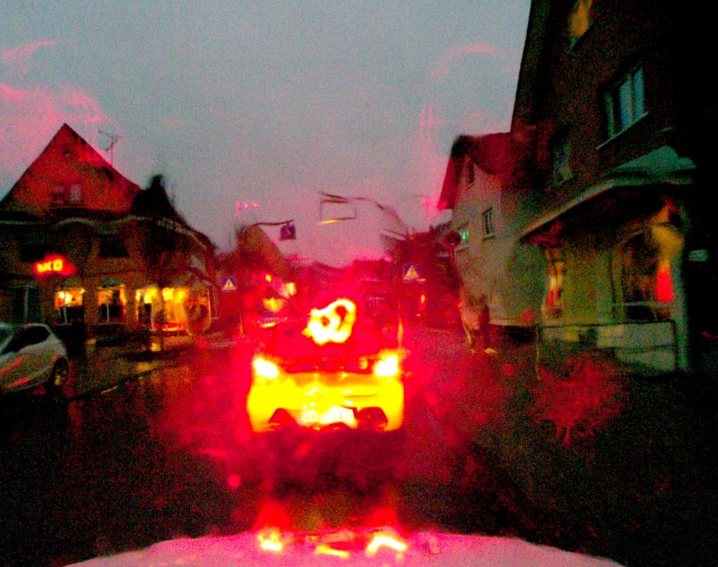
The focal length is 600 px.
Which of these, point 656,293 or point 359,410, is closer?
point 359,410

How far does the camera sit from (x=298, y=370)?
6.06 meters

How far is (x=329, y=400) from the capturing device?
602cm

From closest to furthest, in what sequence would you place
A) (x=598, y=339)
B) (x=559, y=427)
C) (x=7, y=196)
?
(x=559, y=427)
(x=598, y=339)
(x=7, y=196)

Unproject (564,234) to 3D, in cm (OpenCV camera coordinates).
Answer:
(535, -125, 1594)

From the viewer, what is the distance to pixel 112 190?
36.2 meters

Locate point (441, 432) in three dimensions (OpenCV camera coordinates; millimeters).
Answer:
(1004, 1796, 7259)

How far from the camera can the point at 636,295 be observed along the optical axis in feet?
42.8

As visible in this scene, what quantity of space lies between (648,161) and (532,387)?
437 centimetres

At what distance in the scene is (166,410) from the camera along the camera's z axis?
885cm

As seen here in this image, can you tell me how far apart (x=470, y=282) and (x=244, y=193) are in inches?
480

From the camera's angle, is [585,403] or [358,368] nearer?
[358,368]

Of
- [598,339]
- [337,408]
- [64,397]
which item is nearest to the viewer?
[337,408]

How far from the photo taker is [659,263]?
38.6ft

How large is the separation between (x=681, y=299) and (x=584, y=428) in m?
4.98

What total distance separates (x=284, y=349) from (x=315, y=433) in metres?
0.90

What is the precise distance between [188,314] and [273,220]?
33.4 feet

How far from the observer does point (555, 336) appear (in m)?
17.8

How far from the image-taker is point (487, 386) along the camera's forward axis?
10457mm

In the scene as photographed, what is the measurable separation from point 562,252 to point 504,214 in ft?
25.6

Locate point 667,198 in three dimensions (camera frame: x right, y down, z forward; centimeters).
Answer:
(544, -147, 1092)

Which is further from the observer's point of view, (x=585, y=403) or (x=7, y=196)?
(x=7, y=196)

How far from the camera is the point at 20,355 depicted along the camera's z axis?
10513 millimetres
